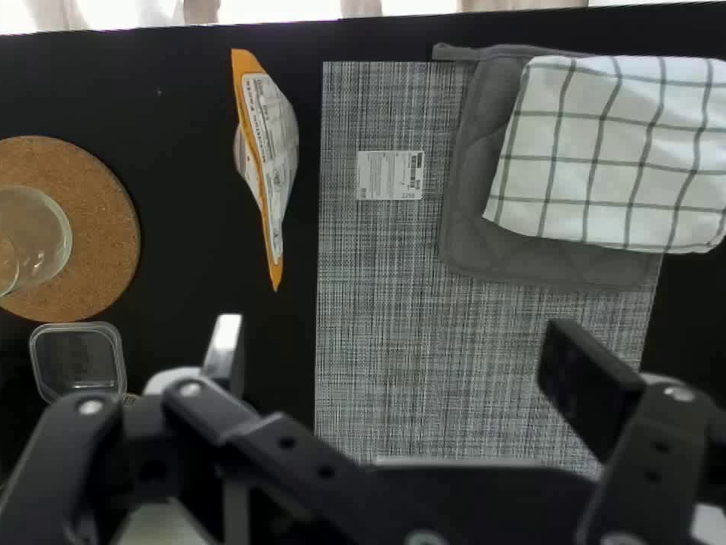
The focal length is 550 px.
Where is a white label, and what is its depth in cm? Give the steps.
Location: (391, 175)
Edges: (357, 175), (423, 175)
Size in the image = 423 - 357 = 66 px
True size ~ 6.1 cm
Distance from the camera = focal length * true size / size in the image = 550 * 6.1 / 66 = 50.8 cm
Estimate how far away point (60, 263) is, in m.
0.496
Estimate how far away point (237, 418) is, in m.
0.103
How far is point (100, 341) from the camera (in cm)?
56.8
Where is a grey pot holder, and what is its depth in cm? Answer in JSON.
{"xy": [522, 262], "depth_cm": 52.2}
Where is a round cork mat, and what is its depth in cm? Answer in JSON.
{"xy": [103, 226], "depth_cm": 52.7}
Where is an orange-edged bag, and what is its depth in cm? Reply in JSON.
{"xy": [272, 151], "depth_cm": 37.8}
